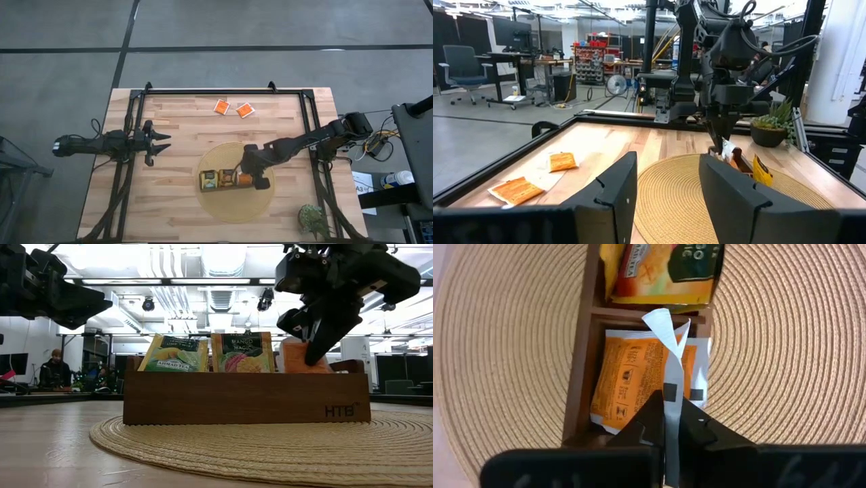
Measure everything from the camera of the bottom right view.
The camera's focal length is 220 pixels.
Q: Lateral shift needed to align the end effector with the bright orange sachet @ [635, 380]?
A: 1.8 centimeters left
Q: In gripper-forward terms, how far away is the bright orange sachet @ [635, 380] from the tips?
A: 2.0 centimeters
